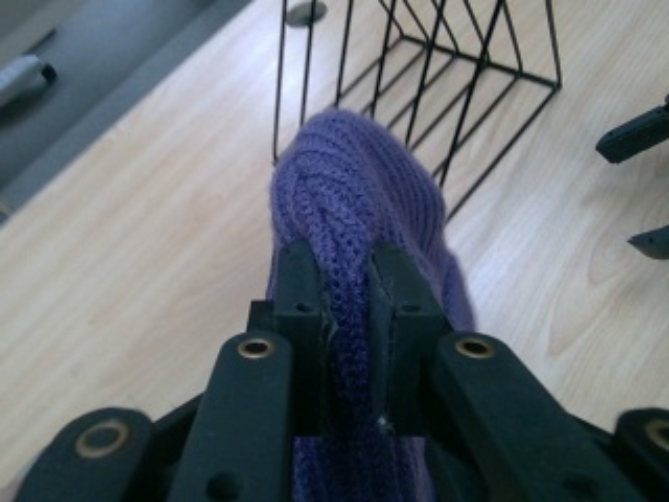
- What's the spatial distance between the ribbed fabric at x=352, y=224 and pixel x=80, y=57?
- 196.5cm
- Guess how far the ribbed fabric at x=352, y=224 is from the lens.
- The camera is 9.9cm from the ribbed fabric at x=352, y=224.
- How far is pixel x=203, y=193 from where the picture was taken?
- Pixel x=203, y=193 sits about 40.9cm away.
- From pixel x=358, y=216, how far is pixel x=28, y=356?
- It comes to 38.2cm.
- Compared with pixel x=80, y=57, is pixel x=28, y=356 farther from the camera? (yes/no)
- no
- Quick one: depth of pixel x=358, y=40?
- The depth is 46.9cm.
